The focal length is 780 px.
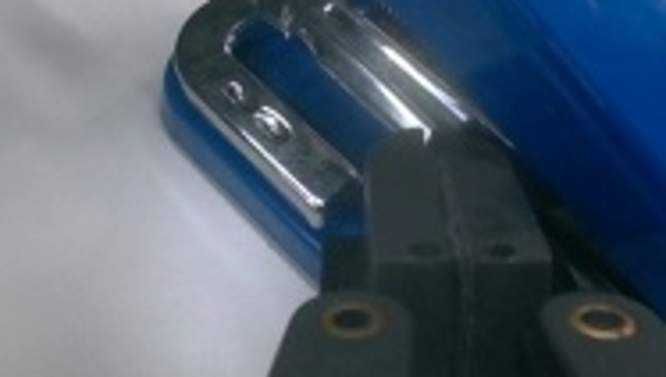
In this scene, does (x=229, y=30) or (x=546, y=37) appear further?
(x=229, y=30)

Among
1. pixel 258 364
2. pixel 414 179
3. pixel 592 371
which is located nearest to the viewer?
pixel 592 371

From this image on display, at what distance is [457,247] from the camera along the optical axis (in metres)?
0.075

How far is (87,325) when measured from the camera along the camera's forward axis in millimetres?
118

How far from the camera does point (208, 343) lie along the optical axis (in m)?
0.116

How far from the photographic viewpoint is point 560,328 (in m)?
0.066

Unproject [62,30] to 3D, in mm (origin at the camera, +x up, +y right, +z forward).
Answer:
(31, -53, 153)

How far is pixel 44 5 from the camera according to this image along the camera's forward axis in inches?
6.18

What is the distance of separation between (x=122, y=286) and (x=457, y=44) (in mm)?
69

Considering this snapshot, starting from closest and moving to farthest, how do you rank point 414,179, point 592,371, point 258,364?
1. point 592,371
2. point 414,179
3. point 258,364

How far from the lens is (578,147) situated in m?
0.073

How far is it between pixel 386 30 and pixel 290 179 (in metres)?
0.026

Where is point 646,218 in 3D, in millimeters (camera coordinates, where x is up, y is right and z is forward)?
(-3, 29, 71)

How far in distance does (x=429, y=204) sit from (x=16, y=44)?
0.104m

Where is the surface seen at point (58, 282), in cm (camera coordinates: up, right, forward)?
(-1.5, -4.3, 12.2)

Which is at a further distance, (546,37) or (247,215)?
(247,215)

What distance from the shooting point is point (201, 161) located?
0.435 ft

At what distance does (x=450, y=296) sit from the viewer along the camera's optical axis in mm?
74

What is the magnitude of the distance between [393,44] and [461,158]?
2.1cm

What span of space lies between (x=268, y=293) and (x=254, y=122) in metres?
0.026

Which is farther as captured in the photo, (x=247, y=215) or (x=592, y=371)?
(x=247, y=215)

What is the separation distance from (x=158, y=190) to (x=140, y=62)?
0.099 ft

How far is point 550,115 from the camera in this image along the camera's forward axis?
74 millimetres
